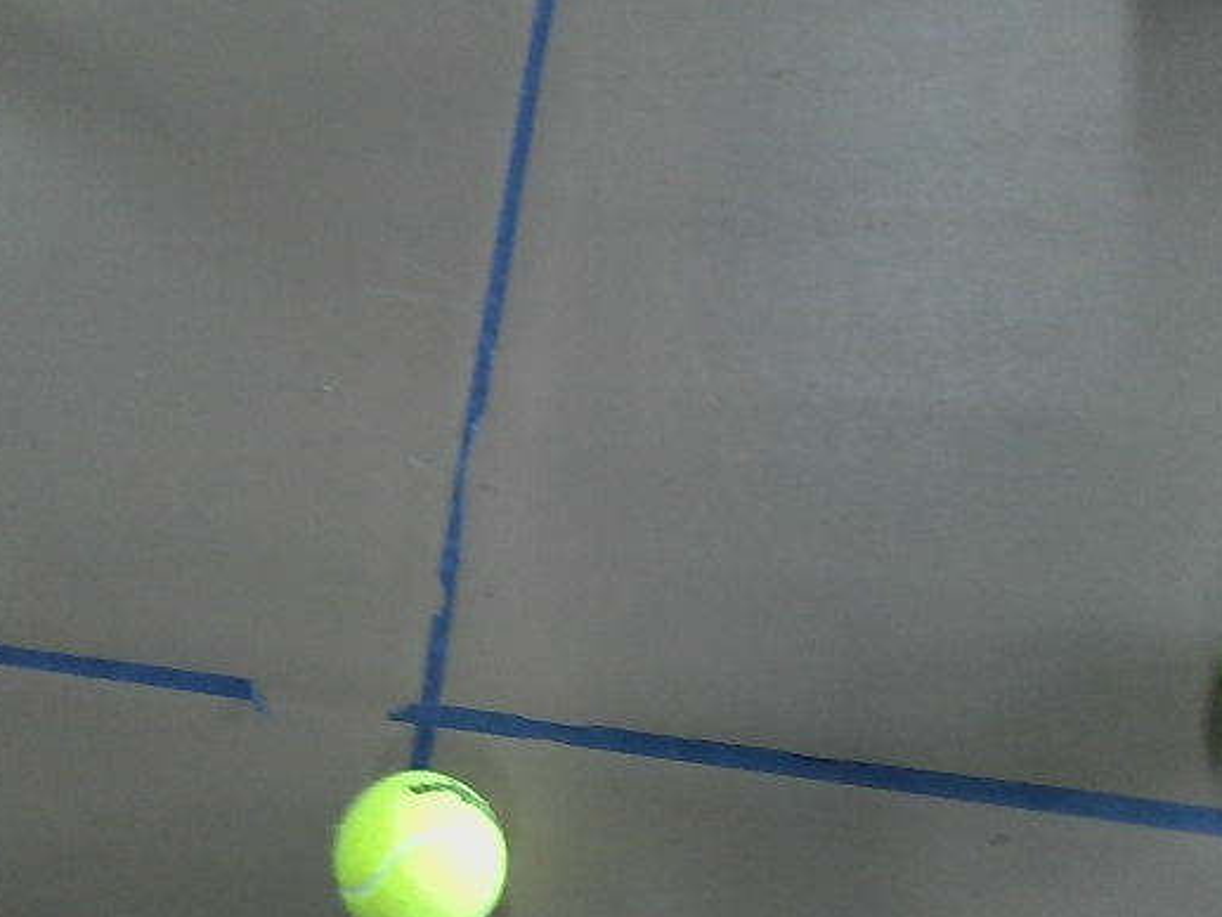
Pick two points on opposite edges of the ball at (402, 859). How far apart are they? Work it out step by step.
Real size ≈ 6.8 cm
Edge pixels: (334, 859), (507, 859)
Apparent size = 507 - 334 = 173 px
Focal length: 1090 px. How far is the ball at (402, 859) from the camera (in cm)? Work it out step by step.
Depth = focal length * real size / apparent size = 1090 * 6.8 / 173 = 42.8 cm
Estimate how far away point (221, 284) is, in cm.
58.0
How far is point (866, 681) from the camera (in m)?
0.45
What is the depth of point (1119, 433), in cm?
44.9
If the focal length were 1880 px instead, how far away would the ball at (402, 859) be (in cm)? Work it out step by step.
Depth = focal length * real size / apparent size = 1880 * 6.8 / 173 = 73.9 cm
